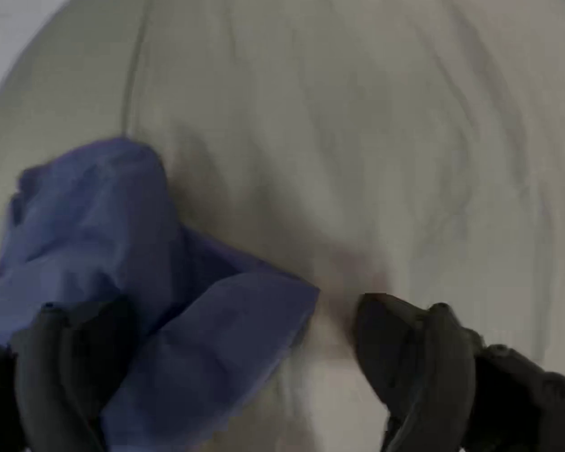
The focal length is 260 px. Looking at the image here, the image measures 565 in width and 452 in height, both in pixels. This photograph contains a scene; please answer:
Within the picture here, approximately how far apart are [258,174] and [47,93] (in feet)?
1.072

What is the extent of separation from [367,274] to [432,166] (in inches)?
2.17

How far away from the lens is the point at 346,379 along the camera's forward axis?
0.324 ft

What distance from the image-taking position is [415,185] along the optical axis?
0.102m

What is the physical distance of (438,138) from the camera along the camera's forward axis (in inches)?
4.00

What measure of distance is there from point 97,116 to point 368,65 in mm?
201

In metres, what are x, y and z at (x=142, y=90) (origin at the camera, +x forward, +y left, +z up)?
(0.145, 0.098, 0.095)

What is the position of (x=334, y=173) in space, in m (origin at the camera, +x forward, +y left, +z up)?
(0.110, -0.024, 0.022)

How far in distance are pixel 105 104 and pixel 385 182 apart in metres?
0.207

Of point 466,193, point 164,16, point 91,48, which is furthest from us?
point 91,48

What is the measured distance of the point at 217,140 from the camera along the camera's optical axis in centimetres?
12.5

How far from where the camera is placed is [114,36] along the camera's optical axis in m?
0.172

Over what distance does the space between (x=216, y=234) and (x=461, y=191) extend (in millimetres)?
115

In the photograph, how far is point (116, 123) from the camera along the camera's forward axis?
0.480 feet

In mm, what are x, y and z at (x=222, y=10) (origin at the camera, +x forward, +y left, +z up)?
(140, 40, 160)

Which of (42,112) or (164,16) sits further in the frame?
(42,112)

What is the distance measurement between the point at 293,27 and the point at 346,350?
0.577 feet

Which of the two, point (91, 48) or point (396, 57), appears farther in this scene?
point (91, 48)

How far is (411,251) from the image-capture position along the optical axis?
10.0 centimetres

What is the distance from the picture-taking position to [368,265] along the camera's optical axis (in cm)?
10.2

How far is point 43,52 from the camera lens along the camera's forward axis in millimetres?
249

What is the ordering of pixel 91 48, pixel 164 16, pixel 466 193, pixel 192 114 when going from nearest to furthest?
pixel 466 193
pixel 192 114
pixel 164 16
pixel 91 48

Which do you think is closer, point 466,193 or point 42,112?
point 466,193
